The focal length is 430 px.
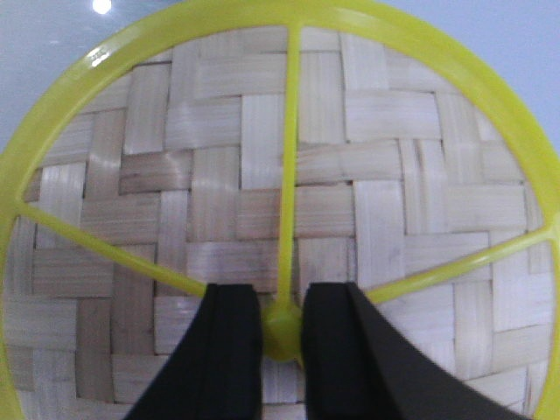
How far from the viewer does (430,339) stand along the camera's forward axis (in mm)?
128

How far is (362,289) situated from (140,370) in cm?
6.8

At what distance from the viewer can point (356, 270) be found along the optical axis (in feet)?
0.42

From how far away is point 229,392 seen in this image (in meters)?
0.08

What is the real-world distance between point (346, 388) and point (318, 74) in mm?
97

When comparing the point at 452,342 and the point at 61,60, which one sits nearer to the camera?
the point at 452,342

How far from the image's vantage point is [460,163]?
138 mm

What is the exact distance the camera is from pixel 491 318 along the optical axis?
0.13m

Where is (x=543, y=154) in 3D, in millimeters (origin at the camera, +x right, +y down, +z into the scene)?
(88, -15, 144)

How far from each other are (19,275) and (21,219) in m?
0.02

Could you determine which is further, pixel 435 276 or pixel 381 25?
pixel 381 25

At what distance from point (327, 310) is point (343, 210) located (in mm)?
37

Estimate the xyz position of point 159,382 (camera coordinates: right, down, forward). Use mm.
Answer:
(-21, 33, 78)

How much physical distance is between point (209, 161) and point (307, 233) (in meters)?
0.04

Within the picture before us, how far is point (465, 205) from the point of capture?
135mm

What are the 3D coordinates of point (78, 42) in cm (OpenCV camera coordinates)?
(-8.1, -6.4, 17.8)

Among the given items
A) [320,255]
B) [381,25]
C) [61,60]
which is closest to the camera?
[320,255]

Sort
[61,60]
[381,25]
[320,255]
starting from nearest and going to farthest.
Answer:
[320,255] → [381,25] → [61,60]

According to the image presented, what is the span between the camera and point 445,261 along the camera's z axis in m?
0.13

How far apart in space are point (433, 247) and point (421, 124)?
39 mm

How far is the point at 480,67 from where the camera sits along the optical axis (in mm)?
147

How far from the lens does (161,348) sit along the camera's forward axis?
0.409 ft
